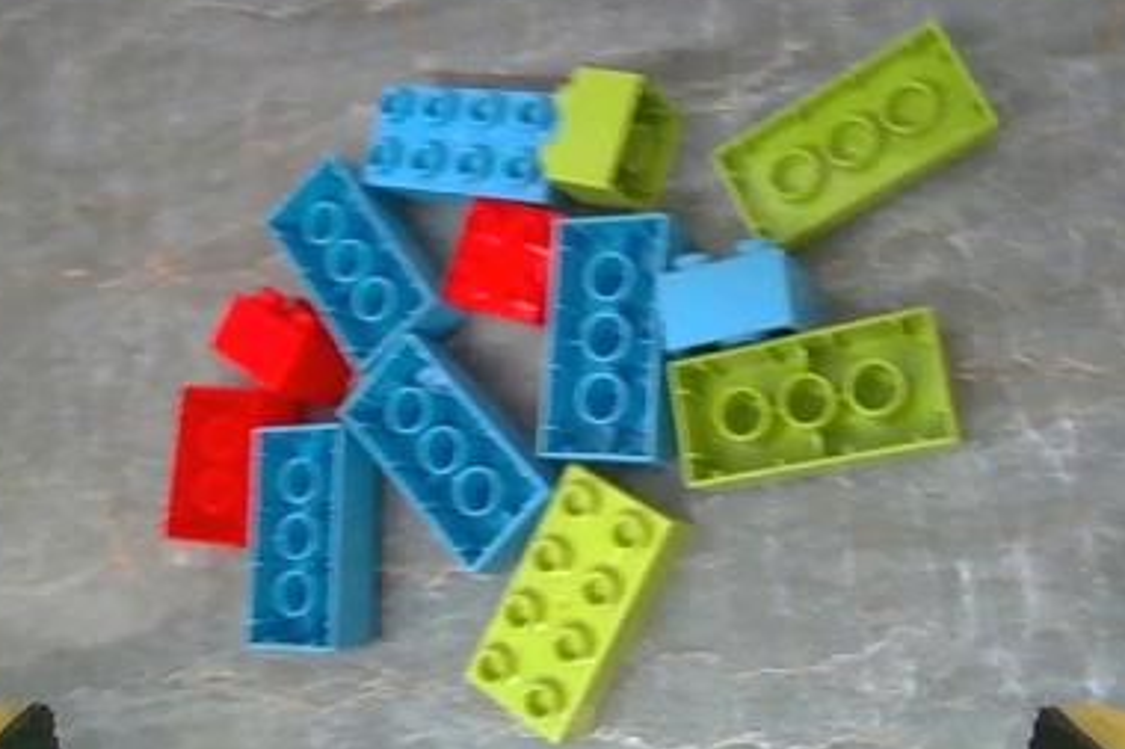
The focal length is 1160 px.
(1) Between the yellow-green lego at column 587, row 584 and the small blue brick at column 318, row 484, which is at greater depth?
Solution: small blue brick
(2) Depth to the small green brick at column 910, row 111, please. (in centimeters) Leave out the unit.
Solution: 28.8
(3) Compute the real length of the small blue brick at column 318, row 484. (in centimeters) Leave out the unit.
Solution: 6.5
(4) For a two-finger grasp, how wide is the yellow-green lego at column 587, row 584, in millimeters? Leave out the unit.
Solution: 35
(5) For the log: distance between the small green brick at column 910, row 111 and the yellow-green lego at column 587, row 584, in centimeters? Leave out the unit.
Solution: 14.3
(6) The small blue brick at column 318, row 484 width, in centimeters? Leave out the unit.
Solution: 3.7
